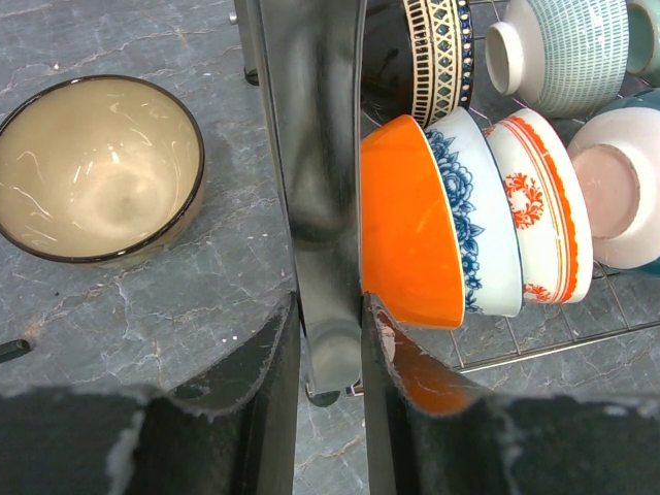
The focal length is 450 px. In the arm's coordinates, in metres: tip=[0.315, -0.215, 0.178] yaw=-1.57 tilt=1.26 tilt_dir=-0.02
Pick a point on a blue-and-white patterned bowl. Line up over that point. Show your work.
Blue-and-white patterned bowl: pixel (459, 144)
Going straight down, the gripper lands at: (331, 304)
Offset right in the picture ≈ 0.062 m
Offset up in the picture ≈ 0.084 m
Picture right, in the arm's axes = (cos(yaw), sin(yaw)) = (cos(-1.57), sin(-1.57)) = (0.001, -1.000)
Picture up, in the arm's axes = (-sin(yaw), cos(yaw)) = (1.000, 0.001)
Move = offset right * picture right + offset up * picture up = 0.062 * (0.001, -1.000) + 0.084 * (1.000, 0.001) = (0.084, -0.062) m
Goal = tip + move = (0.315, -0.215) + (0.084, -0.062) = (0.399, -0.277) m
Length of the move = sqrt(0.084^2 + (-0.062)^2) = 0.104 m
Lined up already (within 0.02 m)? 0.104 >= 0.02, so no
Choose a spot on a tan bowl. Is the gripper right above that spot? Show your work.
Tan bowl: pixel (94, 162)
Going straight down, the gripper lands at: (331, 304)
Offset right in the picture ≈ -0.159 m
Offset up in the picture ≈ 0.137 m
Picture right, in the arm's axes = (cos(yaw), sin(yaw)) = (cos(-1.57), sin(-1.57)) = (0.001, -1.000)
Picture up, in the arm's axes = (-sin(yaw), cos(yaw)) = (1.000, 0.001)
Move = offset right * picture right + offset up * picture up = -0.159 * (0.001, -1.000) + 0.137 * (1.000, 0.001) = (0.137, 0.159) m
Goal = tip + move = (0.315, -0.215) + (0.137, 0.159) = (0.452, -0.056) m
Length of the move = sqrt(0.137^2 + 0.159^2) = 0.210 m
Lined up (within 0.02 m)? 0.210 >= 0.02, so no
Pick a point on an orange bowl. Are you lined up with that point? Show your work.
Orange bowl: pixel (410, 255)
Going straight down, the gripper lands at: (331, 304)
Offset right in the picture ≈ 0.037 m
Offset up in the picture ≈ 0.032 m
Picture right, in the arm's axes = (cos(yaw), sin(yaw)) = (cos(-1.57), sin(-1.57)) = (0.001, -1.000)
Picture up, in the arm's axes = (-sin(yaw), cos(yaw)) = (1.000, 0.001)
Move = offset right * picture right + offset up * picture up = 0.037 * (0.001, -1.000) + 0.032 * (1.000, 0.001) = (0.032, -0.037) m
Goal = tip + move = (0.315, -0.215) + (0.032, -0.037) = (0.347, -0.252) m
Length of the move = sqrt(0.032^2 + (-0.037)^2) = 0.049 m
Lined up (within 0.02 m)? 0.049 >= 0.02, so no
